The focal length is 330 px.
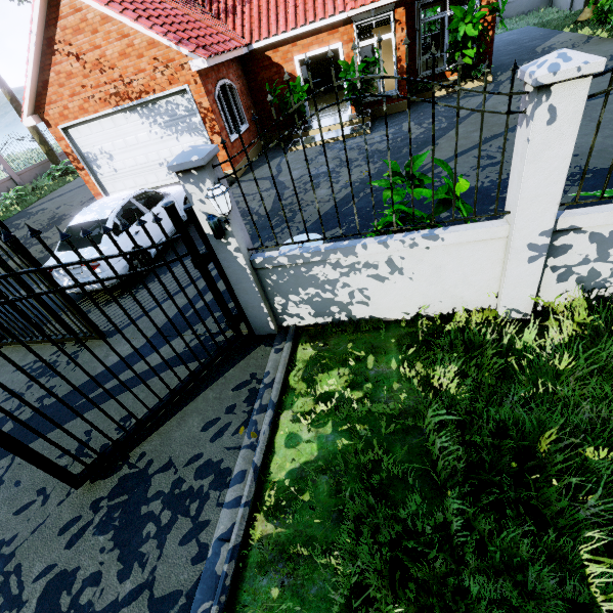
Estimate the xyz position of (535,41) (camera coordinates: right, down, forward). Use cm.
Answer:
(1115, -1286, 1630)

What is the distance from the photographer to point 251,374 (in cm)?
443

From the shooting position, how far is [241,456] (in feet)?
11.6

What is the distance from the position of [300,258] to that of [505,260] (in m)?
2.31

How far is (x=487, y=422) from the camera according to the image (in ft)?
10.5

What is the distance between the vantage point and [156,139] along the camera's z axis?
11.1 metres

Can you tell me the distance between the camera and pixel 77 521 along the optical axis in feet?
11.2

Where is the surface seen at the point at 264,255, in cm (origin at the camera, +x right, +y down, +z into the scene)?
(-54, -65, 421)

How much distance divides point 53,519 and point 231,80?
13.0 metres

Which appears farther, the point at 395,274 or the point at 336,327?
the point at 336,327

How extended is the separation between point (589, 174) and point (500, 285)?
4210 millimetres

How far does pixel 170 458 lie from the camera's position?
3.72 m

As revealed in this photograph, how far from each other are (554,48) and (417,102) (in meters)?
6.86

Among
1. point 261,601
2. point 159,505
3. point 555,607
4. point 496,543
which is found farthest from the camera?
point 159,505

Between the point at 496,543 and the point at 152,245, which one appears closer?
the point at 496,543

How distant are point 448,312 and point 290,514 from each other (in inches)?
117

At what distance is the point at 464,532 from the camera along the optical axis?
2.38 metres

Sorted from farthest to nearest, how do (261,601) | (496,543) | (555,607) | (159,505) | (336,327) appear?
(336,327), (159,505), (261,601), (496,543), (555,607)

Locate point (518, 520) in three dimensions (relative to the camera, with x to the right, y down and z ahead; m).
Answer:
(1.68, 1.70, 2.57)

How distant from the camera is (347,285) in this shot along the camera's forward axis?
168 inches

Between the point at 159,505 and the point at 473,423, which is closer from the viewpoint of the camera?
the point at 473,423

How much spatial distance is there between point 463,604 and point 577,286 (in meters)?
3.40

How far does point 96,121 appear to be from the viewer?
432 inches
